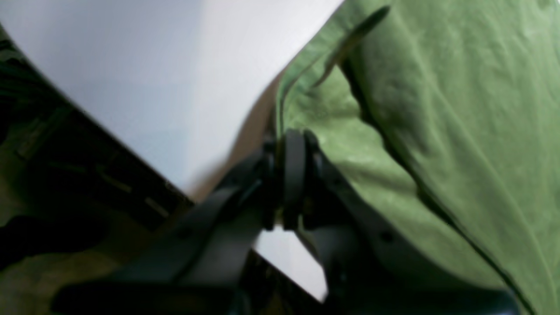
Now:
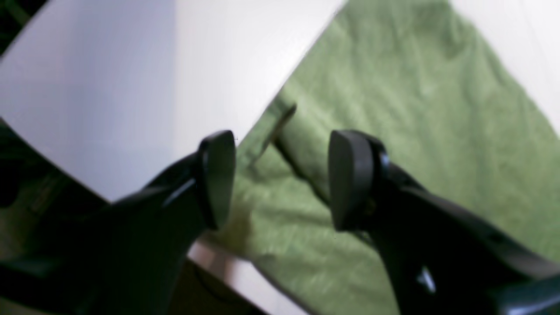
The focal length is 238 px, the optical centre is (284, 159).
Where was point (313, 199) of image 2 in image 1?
[382, 152]
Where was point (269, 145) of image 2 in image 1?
[335, 67]
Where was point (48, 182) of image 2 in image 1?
[36, 126]
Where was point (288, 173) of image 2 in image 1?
[355, 112]
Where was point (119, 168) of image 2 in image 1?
[115, 69]
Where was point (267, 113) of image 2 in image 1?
[334, 22]
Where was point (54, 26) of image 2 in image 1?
out of view
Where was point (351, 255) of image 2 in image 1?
[420, 231]
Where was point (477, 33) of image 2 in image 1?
out of view
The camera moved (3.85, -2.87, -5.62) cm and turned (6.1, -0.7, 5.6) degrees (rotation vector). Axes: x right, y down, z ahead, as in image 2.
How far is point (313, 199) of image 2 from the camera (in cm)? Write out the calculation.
Same point in image 1: (382, 152)
Lens distortion: small
Corrected for the turn = (382, 152) rotated by (-6.1, 0.7, -5.6) degrees = (386, 168)
Disparity in x = 386 - 313 = 73 px
Pixels from centre = 386 - 284 = 102 px
Depth = (focal length · move right - pixels from centre · move ahead) / disparity = (238 · 3.85 - 102 · (-5.62)) / 73 = (916.3 - (-573.24)) / 73 = 1489.54 / 73 = 20.4 cm
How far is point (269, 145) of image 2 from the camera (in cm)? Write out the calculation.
Same point in image 1: (335, 67)
Lens distortion: small
Corrected for the turn = (335, 67) rotated by (-6.1, 0.7, -5.6) degrees = (328, 90)
Disparity in x = 328 - 269 = 59 px
Pixels from centre = 328 - 284 = 44 px
Depth = (focal length · move right - pixels from centre · move ahead) / disparity = (238 · 3.85 - 44 · (-5.62)) / 59 = (916.3 - (-247.28)) / 59 = 1163.58 / 59 = 19.7 cm
